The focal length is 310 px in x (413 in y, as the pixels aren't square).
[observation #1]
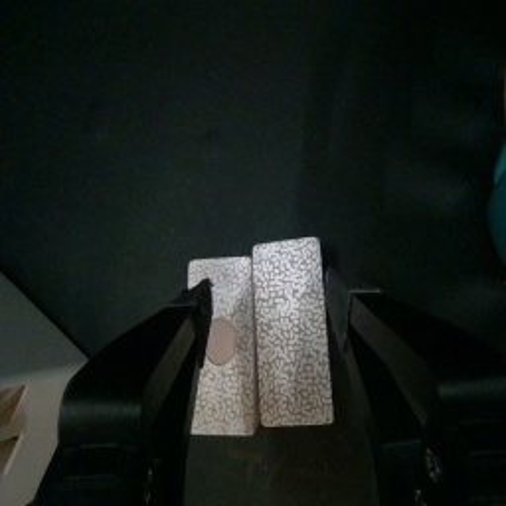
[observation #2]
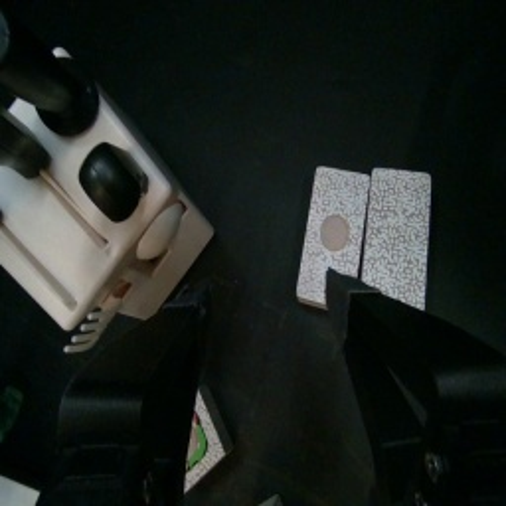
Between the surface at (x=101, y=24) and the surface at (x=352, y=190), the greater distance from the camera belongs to the surface at (x=101, y=24).
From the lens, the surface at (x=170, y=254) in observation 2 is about 21.1 centimeters away.
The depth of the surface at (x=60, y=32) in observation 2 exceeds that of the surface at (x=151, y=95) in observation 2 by 4.6 centimeters.
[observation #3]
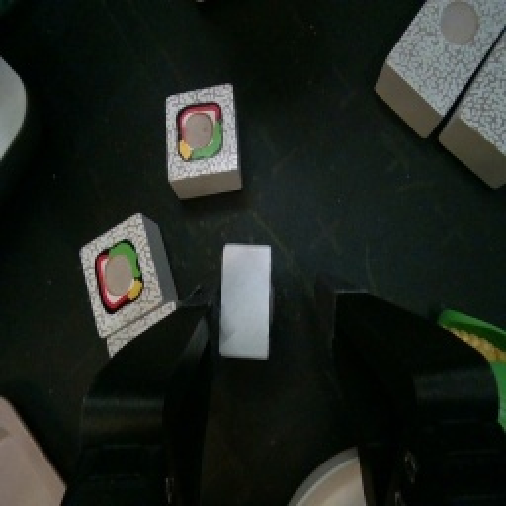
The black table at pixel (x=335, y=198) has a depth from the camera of 17.2 centimeters.
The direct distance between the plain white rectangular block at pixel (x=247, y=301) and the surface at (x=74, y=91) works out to 16.2 centimeters.
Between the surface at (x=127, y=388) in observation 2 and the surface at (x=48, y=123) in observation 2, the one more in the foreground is the surface at (x=127, y=388) in observation 2.
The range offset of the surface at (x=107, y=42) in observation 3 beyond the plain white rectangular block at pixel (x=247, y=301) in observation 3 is 7.0 centimeters.
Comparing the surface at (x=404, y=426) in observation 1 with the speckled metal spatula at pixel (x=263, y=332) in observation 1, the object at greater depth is the speckled metal spatula at pixel (x=263, y=332) in observation 1.
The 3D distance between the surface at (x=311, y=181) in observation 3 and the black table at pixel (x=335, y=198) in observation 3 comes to 1.5 centimeters.
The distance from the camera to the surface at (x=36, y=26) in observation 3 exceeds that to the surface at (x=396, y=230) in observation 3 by 4.4 centimeters.
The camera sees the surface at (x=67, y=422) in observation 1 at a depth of 7.0 centimeters.
